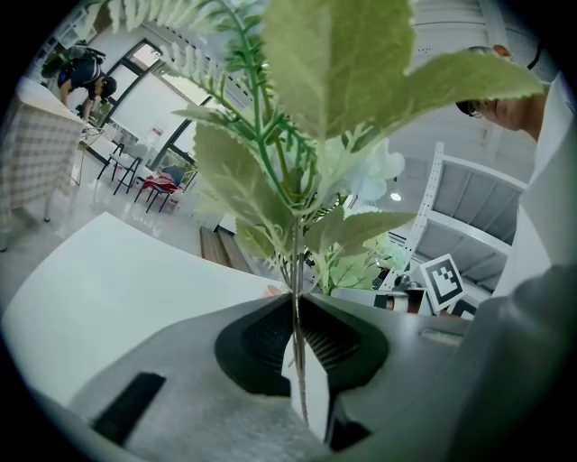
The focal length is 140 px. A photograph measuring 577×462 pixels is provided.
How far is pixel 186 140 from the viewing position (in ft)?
7.46

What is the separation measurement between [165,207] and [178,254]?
8.970 feet

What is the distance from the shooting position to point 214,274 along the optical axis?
0.36m

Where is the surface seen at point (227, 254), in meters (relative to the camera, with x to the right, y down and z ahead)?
(-0.995, 0.399, 1.971)

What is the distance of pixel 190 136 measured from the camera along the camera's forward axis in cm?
228.9

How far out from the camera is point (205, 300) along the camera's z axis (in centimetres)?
25.0

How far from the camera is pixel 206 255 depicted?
67.01 inches

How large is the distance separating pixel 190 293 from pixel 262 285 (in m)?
0.31

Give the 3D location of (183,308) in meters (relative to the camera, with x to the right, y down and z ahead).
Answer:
(-0.201, 0.147, 0.191)

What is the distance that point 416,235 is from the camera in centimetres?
47.1

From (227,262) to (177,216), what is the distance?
59.08 inches

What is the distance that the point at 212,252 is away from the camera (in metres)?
1.89

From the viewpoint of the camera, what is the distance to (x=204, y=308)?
228 mm

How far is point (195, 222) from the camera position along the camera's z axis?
7.924ft

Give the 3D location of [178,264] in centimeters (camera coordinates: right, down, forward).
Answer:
(-28.4, 8.9, 27.5)
